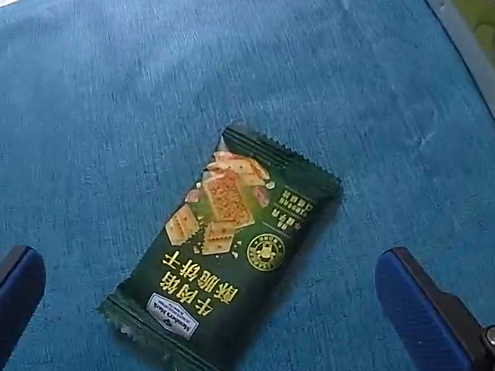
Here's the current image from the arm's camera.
Can I get the width of the flat dark green cracker packet at 226,253? (Unit: centimeters) A rough figure will do. Just the number.
5
Compute the depth of the flat dark green cracker packet at 226,253 in camera coordinates. (Unit: centimeters) A rough figure will do. Just the number.
14
